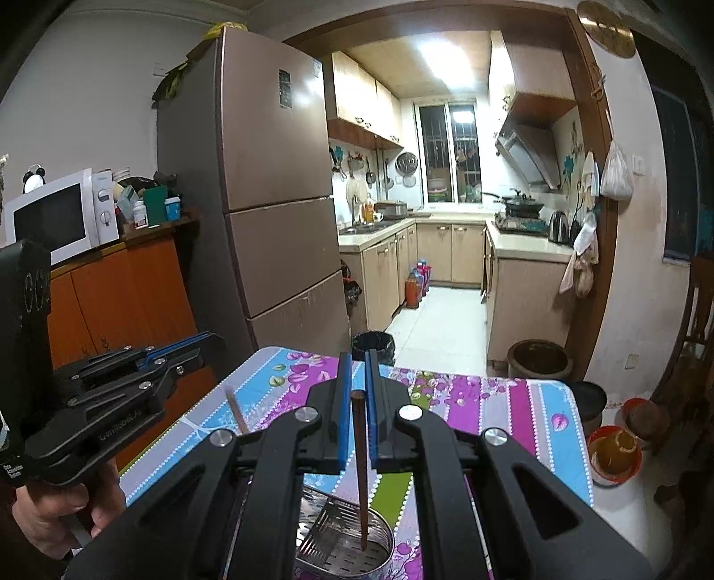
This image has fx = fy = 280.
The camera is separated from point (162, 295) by 0.76 meters.
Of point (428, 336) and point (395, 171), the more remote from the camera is point (395, 171).
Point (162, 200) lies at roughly 0.71 meters from the camera.
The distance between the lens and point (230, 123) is 0.65 meters.
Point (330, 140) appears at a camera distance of 2.21 meters.
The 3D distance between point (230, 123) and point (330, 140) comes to 1.80 meters.
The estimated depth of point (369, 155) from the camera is 2.91 meters.
